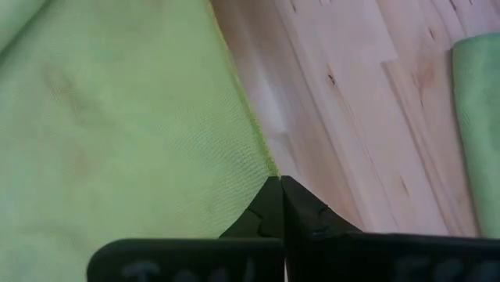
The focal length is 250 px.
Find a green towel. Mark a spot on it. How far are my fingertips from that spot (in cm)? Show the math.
Where the fingertips would meet: at (276, 186), depth ≈ 10.9 cm
Green towel: at (476, 51), depth ≈ 23.4 cm
Ahead = object depth − fingertip depth = 23.4 − 10.9 = 12.5 cm
Right of the fingertips ≈ 19.9 cm
Down from the fingertips ≈ -10.3 cm
Distance = √(ahead² + right² + down²) = √(12.5² + 19.9² + (-10.3)²) = 25.7 cm
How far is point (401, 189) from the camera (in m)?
0.234
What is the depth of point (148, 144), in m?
0.197
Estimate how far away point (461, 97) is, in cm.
24.3
